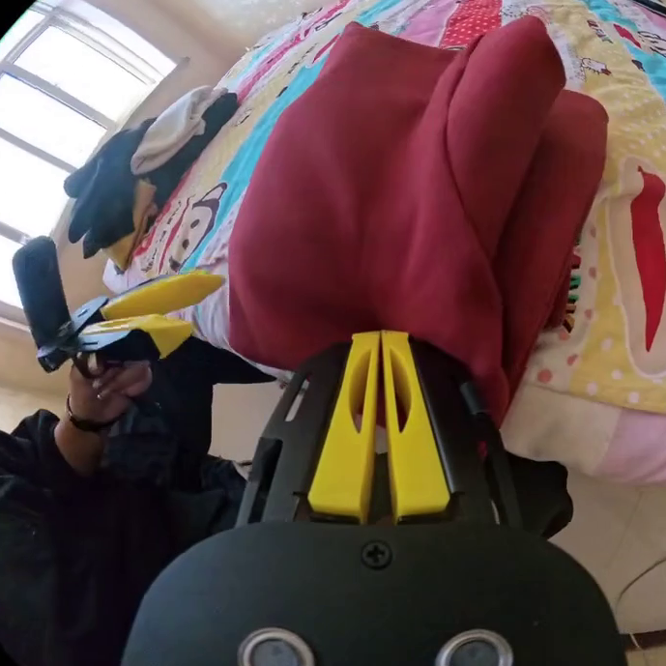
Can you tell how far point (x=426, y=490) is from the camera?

5.7cm

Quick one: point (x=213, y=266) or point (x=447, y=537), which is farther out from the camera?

point (x=213, y=266)

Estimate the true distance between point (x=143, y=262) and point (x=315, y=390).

70.6cm

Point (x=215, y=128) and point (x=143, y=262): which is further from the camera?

point (x=215, y=128)

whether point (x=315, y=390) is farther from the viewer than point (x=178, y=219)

no

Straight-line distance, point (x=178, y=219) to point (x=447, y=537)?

69.4cm

